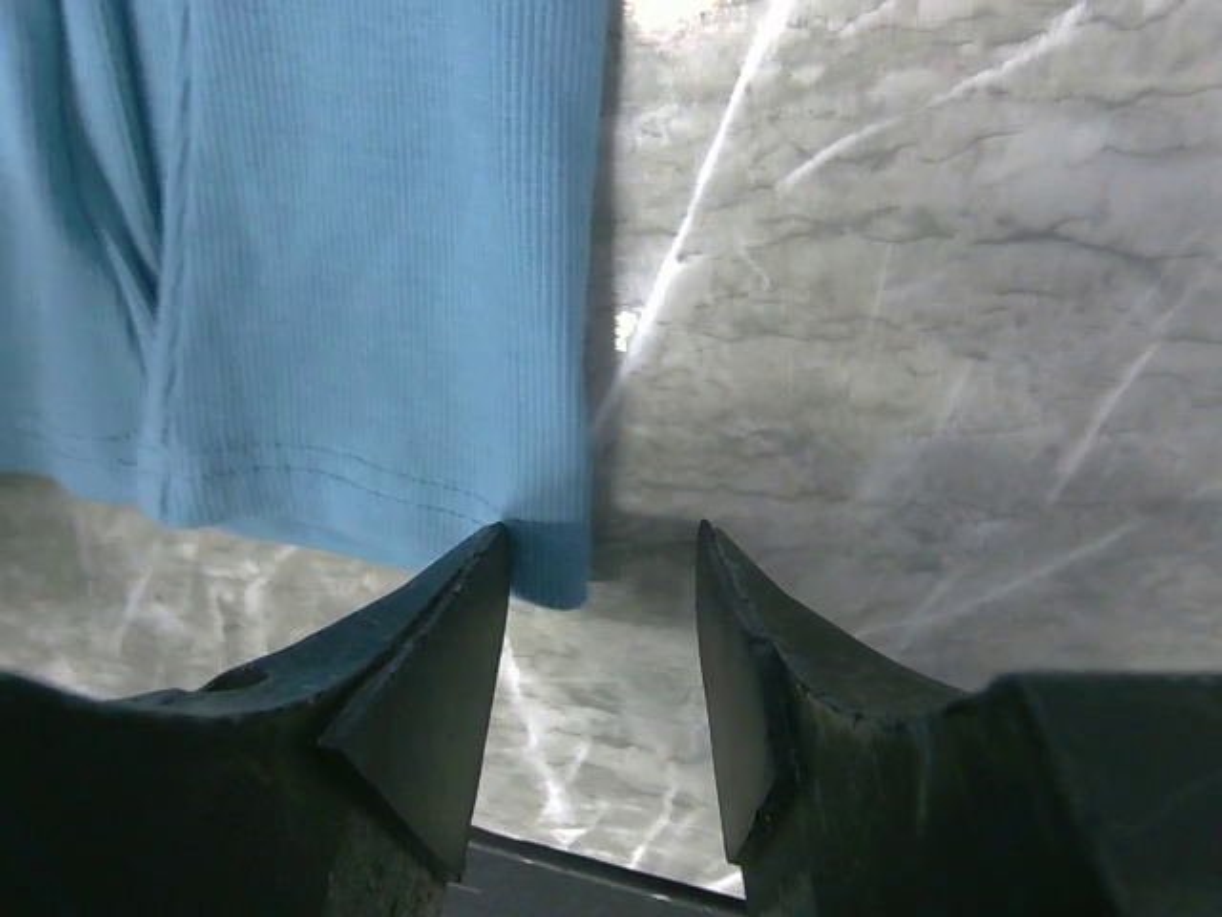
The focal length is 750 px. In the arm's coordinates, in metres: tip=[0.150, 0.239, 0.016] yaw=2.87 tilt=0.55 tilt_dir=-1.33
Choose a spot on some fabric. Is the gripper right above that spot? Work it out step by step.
Fabric: at (294, 220)
Where the gripper would land: (611, 530)
Error right in the picture: about -0.061 m
Error up in the picture: about 0.061 m
Picture right, in the arm's axes = (cos(yaw), sin(yaw)) = (cos(2.87), sin(2.87)) = (-0.963, 0.268)
Picture up, in the arm's axes = (-sin(yaw), cos(yaw)) = (-0.268, -0.963)
Move = error right * picture right + error up * picture up = -0.061 * (-0.963, 0.268) + 0.061 * (-0.268, -0.963) = (0.042, -0.075) m
New position = tip + move = (0.150, 0.239) + (0.042, -0.075) = (0.192, 0.164) m
Distance to move = sqrt(0.042^2 + (-0.075)^2) = 0.086 m
Lined up (within 0.02 m)? 0.086 >= 0.02, so no
